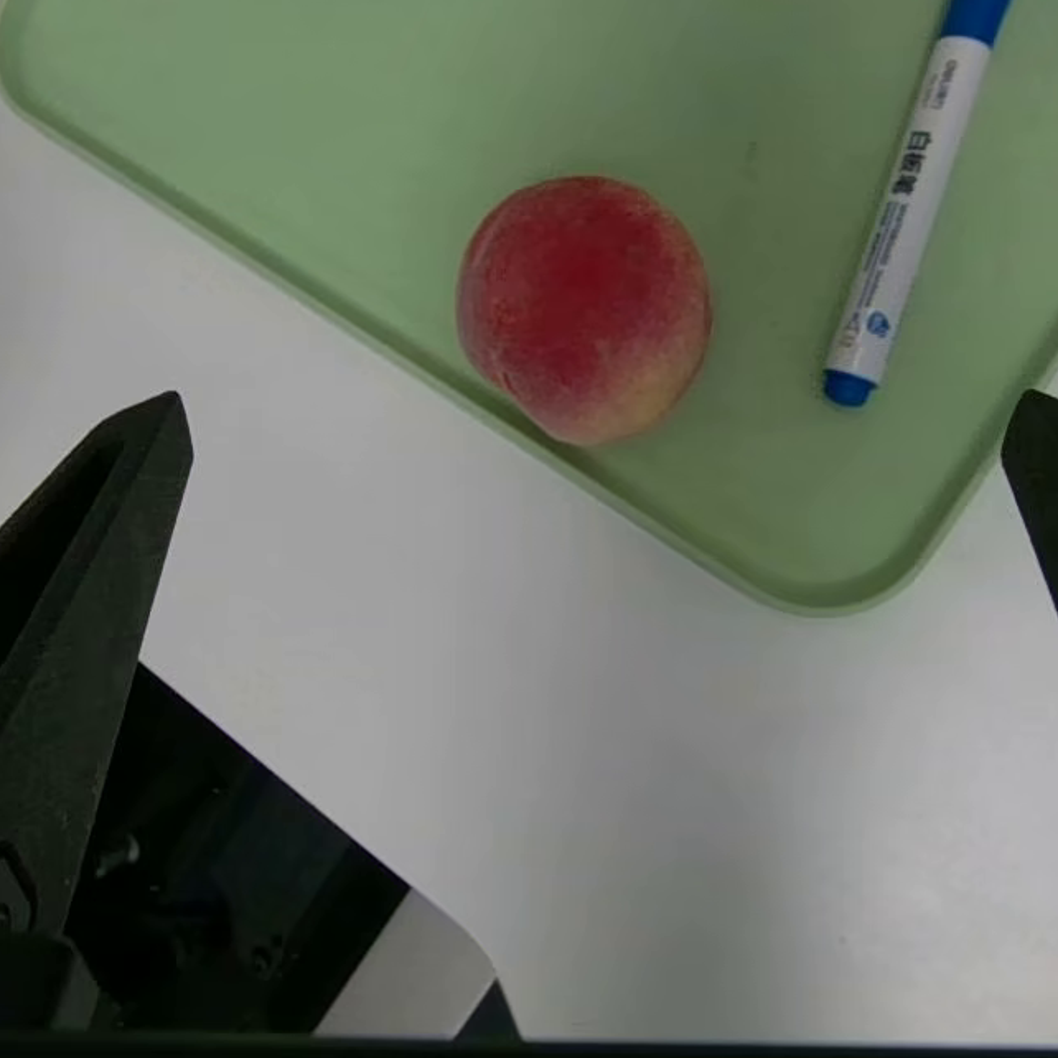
[request] Edge to edge, how wide is the peach @ (584, 299)?
[reply] roughly 7.2 cm
[request] closest to cam between the green tray @ (335, 51) and the peach @ (584, 299)?
[reply] the peach
[request] distance from the peach @ (584, 299) to the green tray @ (335, 51)?
[reply] roughly 16.4 cm
